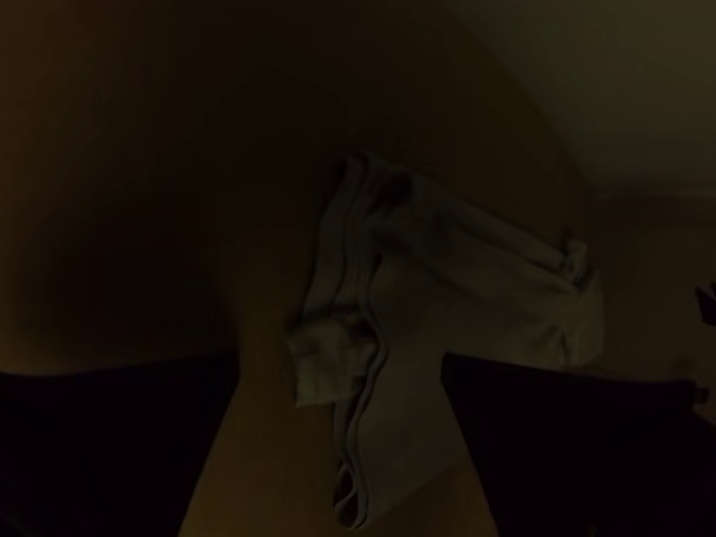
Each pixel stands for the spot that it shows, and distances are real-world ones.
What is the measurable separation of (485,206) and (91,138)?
0.842ft

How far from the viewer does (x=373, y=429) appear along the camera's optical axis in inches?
6.02

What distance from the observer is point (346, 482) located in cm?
15.1

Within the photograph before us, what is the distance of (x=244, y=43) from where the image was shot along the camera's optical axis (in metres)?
0.119

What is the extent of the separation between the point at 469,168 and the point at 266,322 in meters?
0.190

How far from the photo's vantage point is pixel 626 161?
64.7 centimetres

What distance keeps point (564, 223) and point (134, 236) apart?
0.549m

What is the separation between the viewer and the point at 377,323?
5.83 inches

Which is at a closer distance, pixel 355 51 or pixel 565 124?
pixel 355 51

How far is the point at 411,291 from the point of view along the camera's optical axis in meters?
0.165

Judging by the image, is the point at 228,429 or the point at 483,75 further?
the point at 483,75

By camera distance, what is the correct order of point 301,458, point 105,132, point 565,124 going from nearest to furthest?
point 105,132 < point 301,458 < point 565,124

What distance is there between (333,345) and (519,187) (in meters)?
0.279

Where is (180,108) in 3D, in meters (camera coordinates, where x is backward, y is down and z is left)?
(-0.103, -0.059, 0.064)

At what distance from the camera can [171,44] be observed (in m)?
0.097

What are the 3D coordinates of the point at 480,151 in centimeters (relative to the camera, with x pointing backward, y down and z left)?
(-25.8, -9.5, -10.1)

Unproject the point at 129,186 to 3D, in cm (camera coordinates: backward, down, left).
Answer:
(-9.3, -2.7, 7.4)

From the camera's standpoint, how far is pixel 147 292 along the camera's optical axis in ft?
0.318

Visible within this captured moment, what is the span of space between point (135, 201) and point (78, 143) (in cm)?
3.0

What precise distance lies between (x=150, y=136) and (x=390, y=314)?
4.83 inches

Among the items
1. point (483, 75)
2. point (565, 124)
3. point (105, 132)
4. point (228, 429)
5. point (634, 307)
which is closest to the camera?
point (105, 132)

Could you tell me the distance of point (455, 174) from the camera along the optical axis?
8.91 inches

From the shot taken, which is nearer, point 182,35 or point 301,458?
point 182,35
